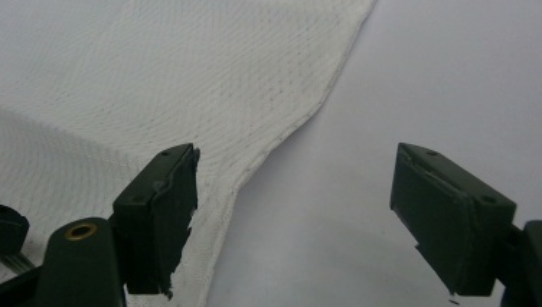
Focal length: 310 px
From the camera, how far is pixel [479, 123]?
177 millimetres.
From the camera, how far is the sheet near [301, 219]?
163 millimetres.
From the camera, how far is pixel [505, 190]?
158 millimetres.
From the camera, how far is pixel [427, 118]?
183 millimetres.
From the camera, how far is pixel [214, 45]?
232 millimetres.
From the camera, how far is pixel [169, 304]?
149 millimetres.
